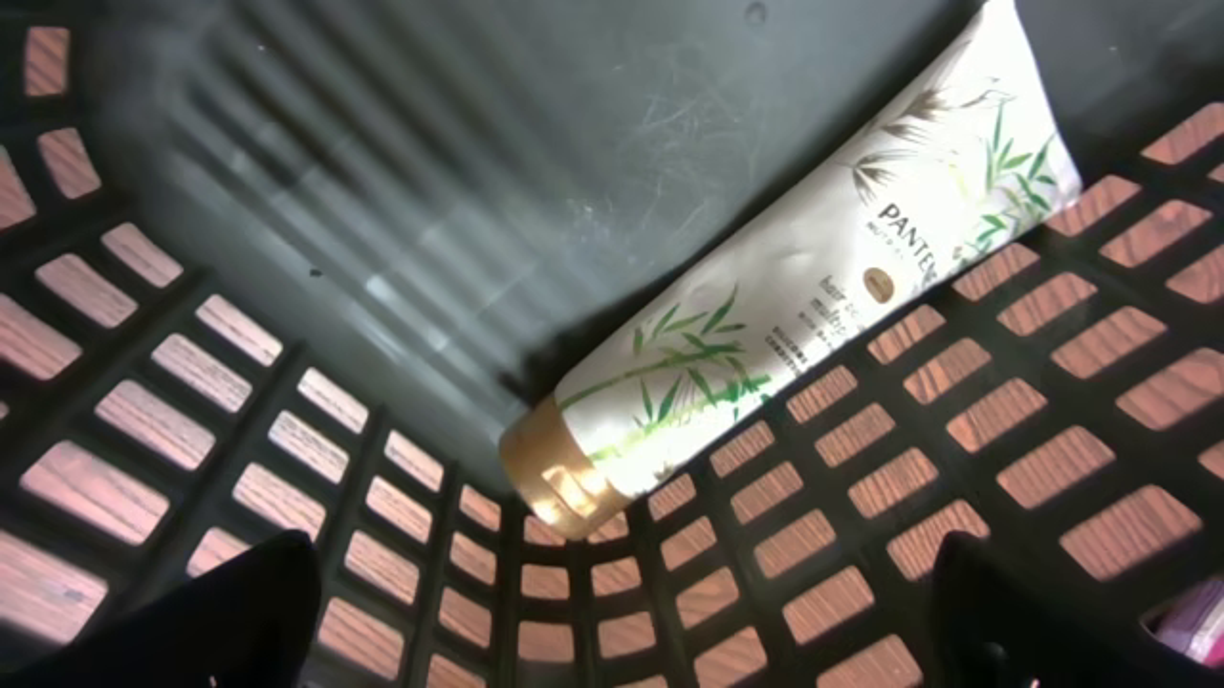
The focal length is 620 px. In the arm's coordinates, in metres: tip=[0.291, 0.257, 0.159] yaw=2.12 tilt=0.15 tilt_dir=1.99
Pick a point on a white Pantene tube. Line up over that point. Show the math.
White Pantene tube: pixel (949, 178)
Where the gripper would land: (554, 258)
Gap right in the image ~ 0.116 m
Gap up in the image ~ 0.034 m
Image right, in the arm's axes = (cos(yaw), sin(yaw)) = (cos(2.12), sin(2.12)) = (-0.522, 0.853)
Image up, in the arm's axes = (-sin(yaw), cos(yaw)) = (-0.853, -0.522)
Move = gap right * image right + gap up * image up = 0.116 * (-0.522, 0.853) + 0.034 * (-0.853, -0.522) = (-0.090, 0.081) m
Target = tip + move = (0.291, 0.257) + (-0.090, 0.081) = (0.201, 0.338) m
Distance to move = sqrt((-0.090)**2 + 0.081**2) = 0.121 m
Lined up before the move (within 0.02 m)? 0.121 >= 0.02, so no
